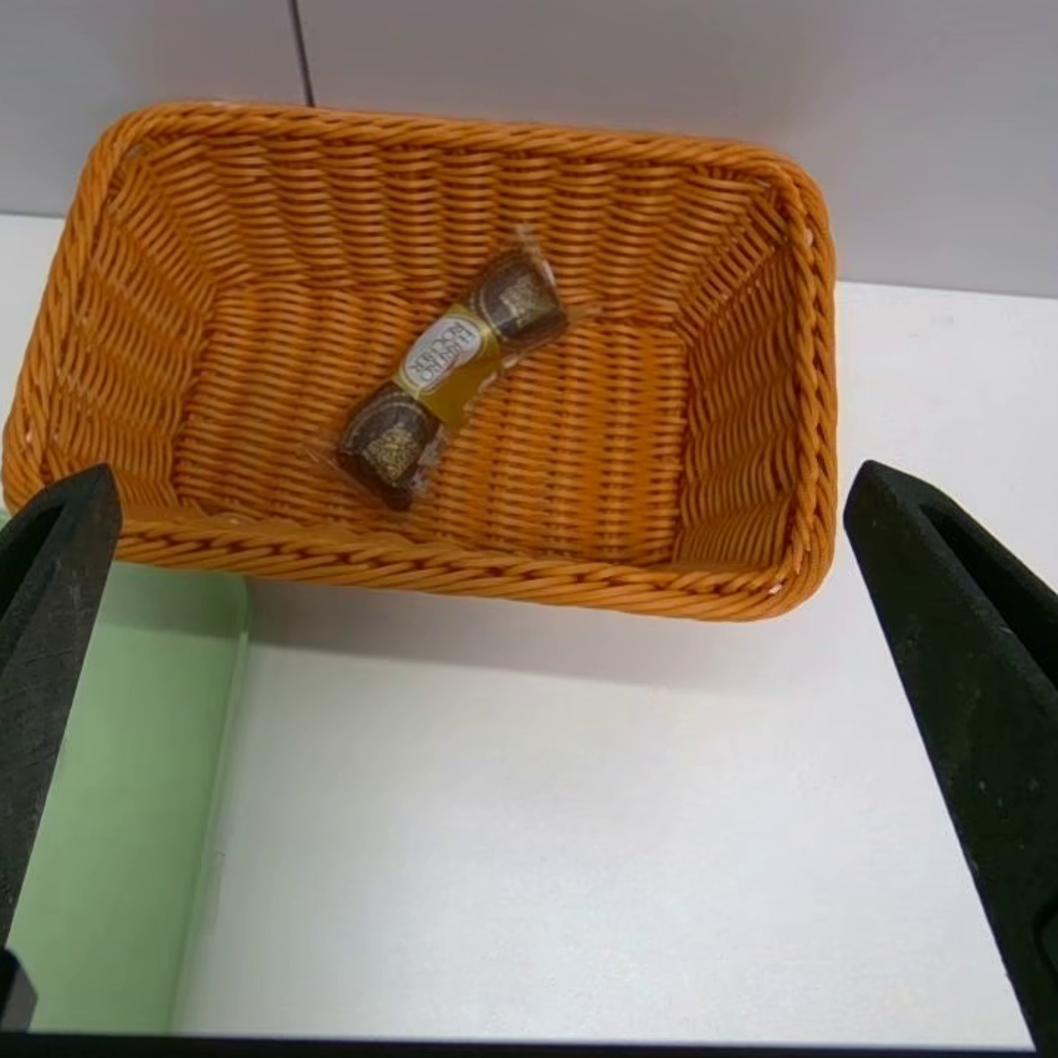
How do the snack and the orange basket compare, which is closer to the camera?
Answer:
The orange basket.
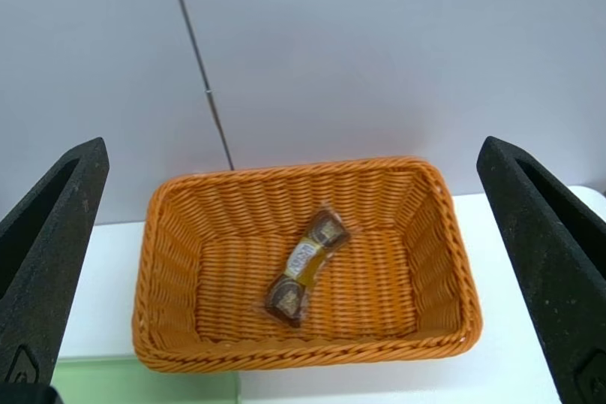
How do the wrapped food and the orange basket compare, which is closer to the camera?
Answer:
The orange basket.
